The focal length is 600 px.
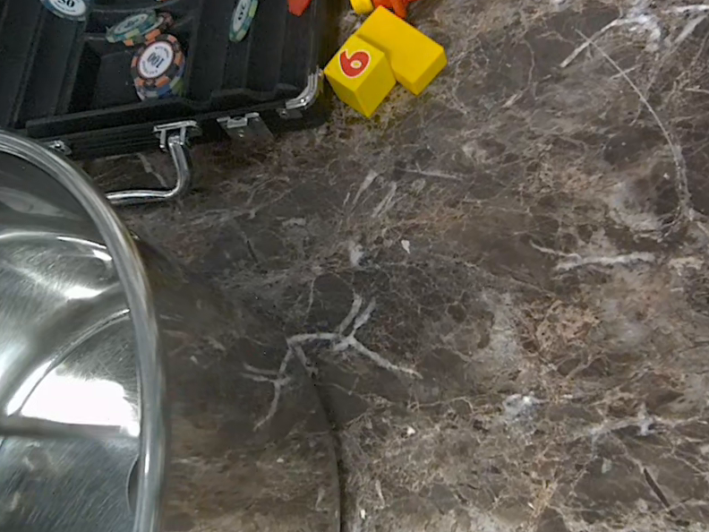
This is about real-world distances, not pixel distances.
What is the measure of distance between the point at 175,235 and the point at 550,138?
0.789 ft

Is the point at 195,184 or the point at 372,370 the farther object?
the point at 195,184

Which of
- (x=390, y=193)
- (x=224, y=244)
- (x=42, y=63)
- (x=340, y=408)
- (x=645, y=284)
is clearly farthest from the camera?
(x=42, y=63)

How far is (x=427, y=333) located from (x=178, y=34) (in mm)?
269

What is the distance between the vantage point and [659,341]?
0.284m

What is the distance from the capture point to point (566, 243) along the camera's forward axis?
1.023 feet

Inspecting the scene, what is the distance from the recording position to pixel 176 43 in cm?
41.2

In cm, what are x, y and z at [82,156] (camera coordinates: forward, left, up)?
(42.8, 19.1, 7.2)

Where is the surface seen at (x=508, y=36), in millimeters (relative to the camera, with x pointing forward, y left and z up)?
(362, -94, 131)

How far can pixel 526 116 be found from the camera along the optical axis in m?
0.341

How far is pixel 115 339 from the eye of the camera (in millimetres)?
375

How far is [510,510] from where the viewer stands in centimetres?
28.4

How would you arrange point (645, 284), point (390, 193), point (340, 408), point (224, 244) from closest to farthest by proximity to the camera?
point (645, 284)
point (340, 408)
point (390, 193)
point (224, 244)

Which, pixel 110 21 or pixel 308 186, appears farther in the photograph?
pixel 110 21

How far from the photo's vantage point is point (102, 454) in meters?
0.360

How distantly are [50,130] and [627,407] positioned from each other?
38.6cm

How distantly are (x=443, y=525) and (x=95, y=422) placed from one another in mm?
213

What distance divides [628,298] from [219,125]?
252 millimetres

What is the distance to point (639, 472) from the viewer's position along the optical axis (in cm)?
27.1

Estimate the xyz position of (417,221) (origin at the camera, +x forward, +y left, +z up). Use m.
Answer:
(0.343, -0.037, 0.024)

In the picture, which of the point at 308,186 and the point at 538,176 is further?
the point at 308,186

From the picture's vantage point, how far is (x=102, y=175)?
0.433m

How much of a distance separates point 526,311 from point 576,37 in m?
0.158
